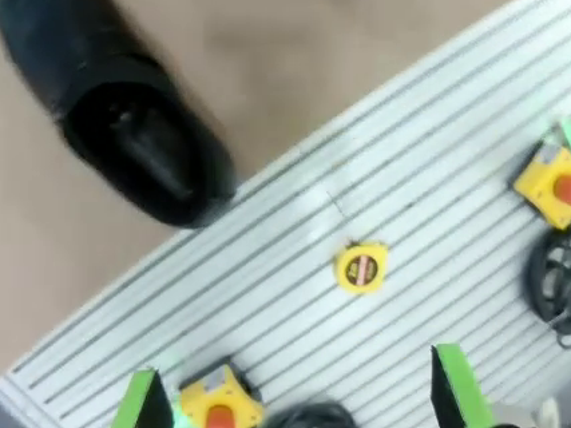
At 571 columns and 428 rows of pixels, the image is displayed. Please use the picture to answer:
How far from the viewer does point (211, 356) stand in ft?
1.907

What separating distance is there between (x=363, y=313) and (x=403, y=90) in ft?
0.899

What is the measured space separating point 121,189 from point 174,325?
0.308 metres

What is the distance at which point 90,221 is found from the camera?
0.377 metres

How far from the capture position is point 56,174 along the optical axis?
0.363 metres

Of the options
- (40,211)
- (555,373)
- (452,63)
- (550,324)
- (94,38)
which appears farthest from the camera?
(555,373)

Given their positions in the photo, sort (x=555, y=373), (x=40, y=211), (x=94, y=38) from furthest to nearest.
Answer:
(x=555, y=373) > (x=40, y=211) > (x=94, y=38)

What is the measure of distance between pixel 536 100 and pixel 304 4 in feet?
1.165

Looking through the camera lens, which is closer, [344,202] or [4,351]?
[4,351]

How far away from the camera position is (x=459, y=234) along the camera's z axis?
0.579 meters

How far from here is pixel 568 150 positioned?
1.838 ft

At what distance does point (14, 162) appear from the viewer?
35.5 cm

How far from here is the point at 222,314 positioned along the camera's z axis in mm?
567

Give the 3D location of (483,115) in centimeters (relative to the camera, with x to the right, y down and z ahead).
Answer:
(23.5, -11.9, 54.1)

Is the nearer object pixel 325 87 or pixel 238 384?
pixel 325 87

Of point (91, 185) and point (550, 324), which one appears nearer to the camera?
point (91, 185)

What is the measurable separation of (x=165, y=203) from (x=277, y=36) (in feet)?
0.522

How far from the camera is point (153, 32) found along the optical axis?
0.345m

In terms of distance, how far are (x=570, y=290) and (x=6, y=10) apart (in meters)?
0.716

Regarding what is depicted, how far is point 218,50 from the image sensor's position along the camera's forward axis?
1.168ft

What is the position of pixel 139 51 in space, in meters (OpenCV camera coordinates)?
(-0.091, -0.102, 0.283)

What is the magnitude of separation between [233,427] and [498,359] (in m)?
0.396

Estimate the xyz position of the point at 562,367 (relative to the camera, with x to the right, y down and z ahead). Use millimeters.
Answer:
(444, 243, 666)
